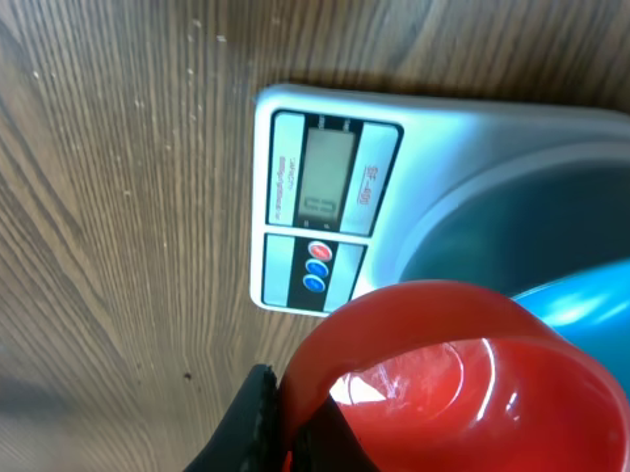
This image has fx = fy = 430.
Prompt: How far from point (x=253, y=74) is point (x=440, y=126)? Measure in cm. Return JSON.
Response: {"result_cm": 8}

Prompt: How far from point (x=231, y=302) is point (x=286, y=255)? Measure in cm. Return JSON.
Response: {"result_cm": 8}

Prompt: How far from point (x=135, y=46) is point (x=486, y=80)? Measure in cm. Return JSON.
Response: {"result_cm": 15}

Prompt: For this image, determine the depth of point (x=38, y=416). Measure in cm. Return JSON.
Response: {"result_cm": 42}

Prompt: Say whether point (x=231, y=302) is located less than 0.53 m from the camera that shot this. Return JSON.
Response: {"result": true}

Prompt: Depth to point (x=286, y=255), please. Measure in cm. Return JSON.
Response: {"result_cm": 24}

